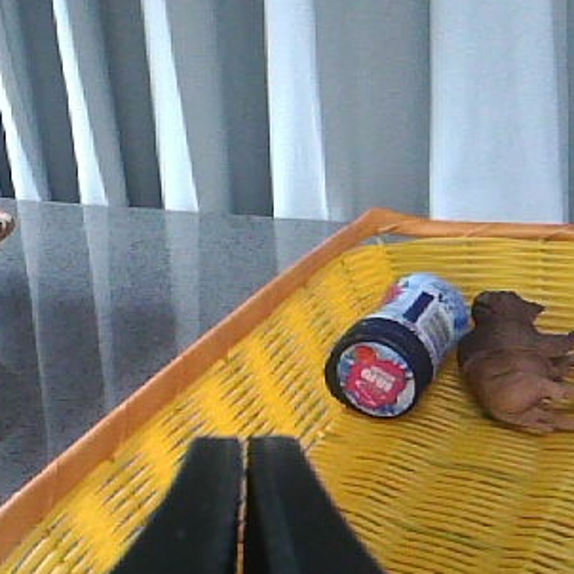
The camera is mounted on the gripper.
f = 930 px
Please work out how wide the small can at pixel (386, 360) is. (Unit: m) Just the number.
0.042

